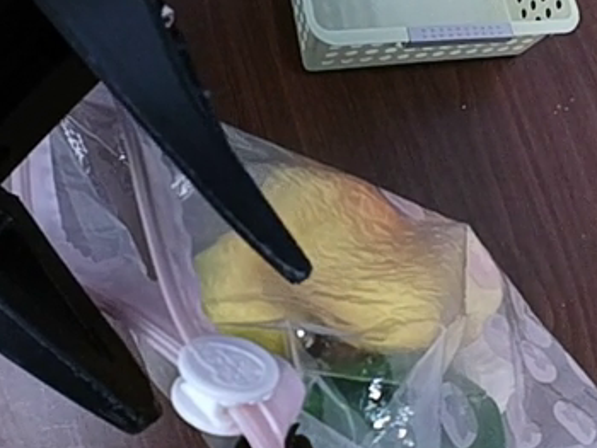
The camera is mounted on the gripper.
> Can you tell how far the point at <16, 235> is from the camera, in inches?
Approximately 5 in.
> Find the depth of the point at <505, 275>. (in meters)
Approximately 0.43 m.
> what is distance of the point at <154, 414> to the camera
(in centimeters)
Approximately 10 cm.
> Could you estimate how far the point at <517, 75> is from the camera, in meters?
Approximately 0.45 m.
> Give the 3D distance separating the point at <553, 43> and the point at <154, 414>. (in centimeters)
Approximately 49 cm.
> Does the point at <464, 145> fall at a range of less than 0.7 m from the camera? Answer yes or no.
Yes.
